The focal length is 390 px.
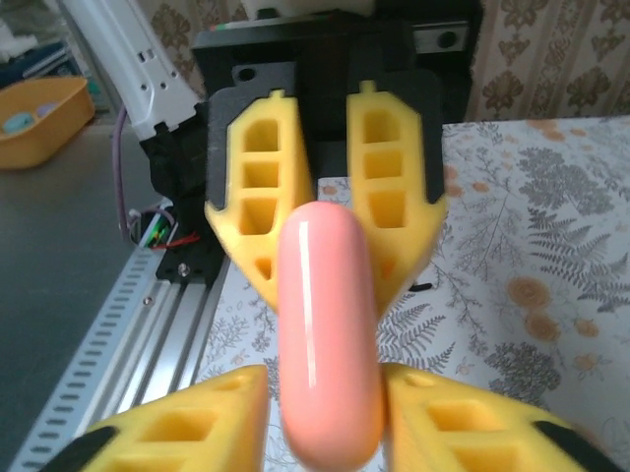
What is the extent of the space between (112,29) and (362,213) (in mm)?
351

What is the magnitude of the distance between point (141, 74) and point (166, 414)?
368 millimetres

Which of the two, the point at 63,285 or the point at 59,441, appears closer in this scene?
the point at 59,441

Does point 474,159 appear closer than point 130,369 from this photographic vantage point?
No

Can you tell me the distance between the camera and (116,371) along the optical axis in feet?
1.188

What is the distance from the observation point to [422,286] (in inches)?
15.71

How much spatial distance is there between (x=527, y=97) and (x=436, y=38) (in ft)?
2.199

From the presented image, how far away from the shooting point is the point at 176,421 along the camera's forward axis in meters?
0.071

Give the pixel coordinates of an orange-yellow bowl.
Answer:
(39, 112)

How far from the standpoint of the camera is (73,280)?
0.454m

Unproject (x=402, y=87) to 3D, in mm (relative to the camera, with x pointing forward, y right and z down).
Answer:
(110, 24, -43)

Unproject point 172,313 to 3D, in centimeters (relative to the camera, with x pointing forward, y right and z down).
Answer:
(41.0, -15.5, 8.3)

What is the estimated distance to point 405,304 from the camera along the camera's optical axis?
1.281 feet

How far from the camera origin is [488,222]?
0.465 metres

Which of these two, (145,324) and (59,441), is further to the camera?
(145,324)

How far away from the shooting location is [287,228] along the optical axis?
8.8 cm

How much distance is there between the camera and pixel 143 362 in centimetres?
36.8
